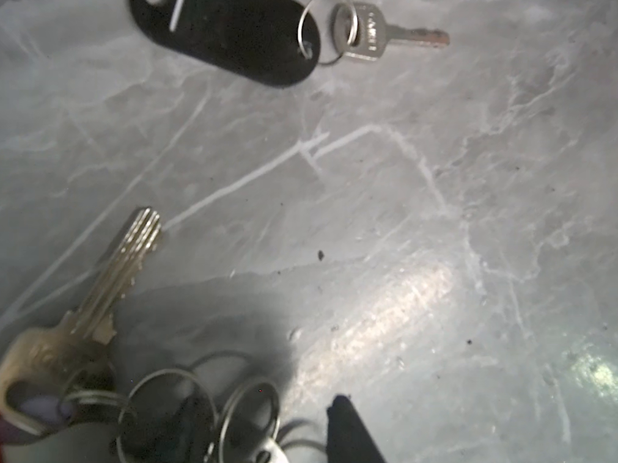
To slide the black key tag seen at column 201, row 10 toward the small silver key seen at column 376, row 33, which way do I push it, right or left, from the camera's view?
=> Right.
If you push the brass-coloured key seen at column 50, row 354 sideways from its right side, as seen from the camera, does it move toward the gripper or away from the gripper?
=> Away from the gripper.
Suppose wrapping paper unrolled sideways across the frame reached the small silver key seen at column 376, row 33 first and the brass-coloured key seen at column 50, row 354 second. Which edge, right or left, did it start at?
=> Right.
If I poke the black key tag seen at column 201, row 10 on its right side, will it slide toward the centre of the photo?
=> No.
